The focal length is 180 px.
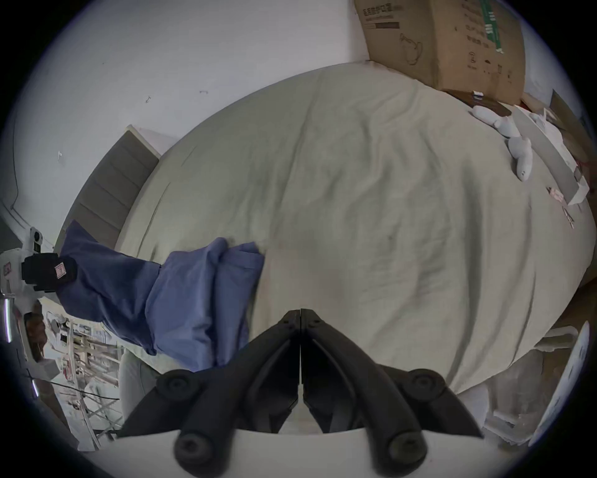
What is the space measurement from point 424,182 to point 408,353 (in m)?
0.194

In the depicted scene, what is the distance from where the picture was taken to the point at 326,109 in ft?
1.104

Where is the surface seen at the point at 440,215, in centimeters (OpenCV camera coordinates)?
(15.8, -2.6, 15.5)

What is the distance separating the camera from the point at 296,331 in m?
0.081

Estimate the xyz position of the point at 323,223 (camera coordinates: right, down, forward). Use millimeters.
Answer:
(29, -18, 204)

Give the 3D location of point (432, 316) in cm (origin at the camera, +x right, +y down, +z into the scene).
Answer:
(12.2, 7.0, 12.1)

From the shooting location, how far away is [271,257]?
0.680ft

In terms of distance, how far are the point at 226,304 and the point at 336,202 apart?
0.176 meters

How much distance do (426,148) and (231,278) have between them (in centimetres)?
32.9

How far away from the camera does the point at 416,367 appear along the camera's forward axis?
0.346 feet

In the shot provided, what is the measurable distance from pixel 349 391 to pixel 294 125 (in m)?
0.426

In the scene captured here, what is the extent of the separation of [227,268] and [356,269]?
14.7 centimetres

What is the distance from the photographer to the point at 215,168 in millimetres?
377

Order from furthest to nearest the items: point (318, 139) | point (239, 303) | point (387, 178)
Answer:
point (318, 139) > point (387, 178) > point (239, 303)

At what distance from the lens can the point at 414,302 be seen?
0.438ft

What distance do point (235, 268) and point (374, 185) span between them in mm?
198

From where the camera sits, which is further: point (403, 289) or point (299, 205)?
point (299, 205)

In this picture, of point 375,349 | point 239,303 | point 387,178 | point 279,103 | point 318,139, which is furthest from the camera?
point 279,103

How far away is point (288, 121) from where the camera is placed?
14.16 inches

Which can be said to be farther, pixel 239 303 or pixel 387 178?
pixel 387 178

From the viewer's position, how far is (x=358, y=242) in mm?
179

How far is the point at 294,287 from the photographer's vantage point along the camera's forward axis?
0.596 ft

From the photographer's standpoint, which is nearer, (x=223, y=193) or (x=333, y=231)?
(x=333, y=231)
